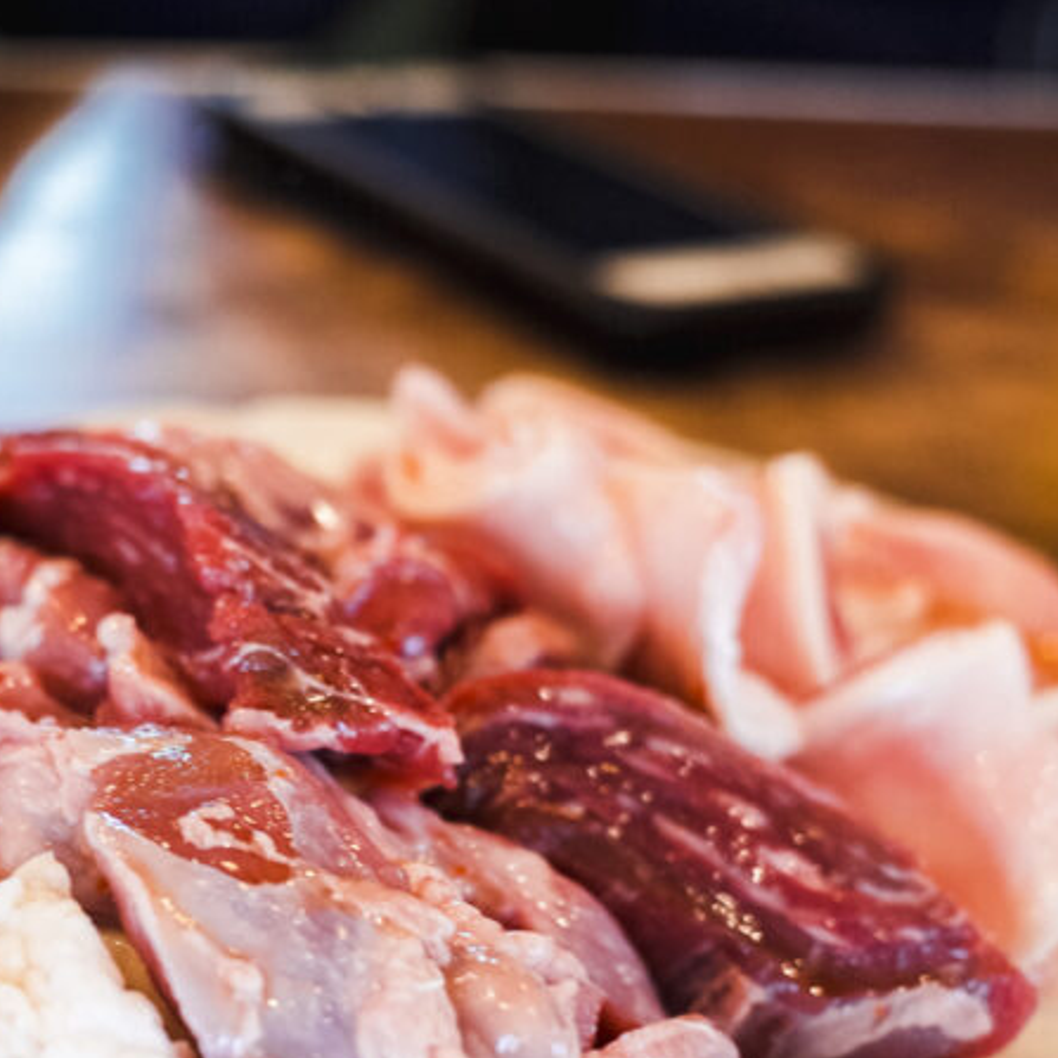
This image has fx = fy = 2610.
distance the black smartphone located at (571, 223) and the spot at pixel (685, 902)
[m] A rough figure will do. Digits only.
0.23

From this vantage point, how far off is the spot at pixel (524, 297) (m)? A rough figure will do. Digits only.
0.46

Which is nearest the camera out of the spot at pixel (15, 831) and the black smartphone?
spot at pixel (15, 831)

Depth to the spot at pixel (685, 902), please. [m] A rough figure will do. Digits only.
0.26

What is the distance between the camera and the spot at pixel (867, 708) (m)? A rough figure will do. Digits only.
0.29

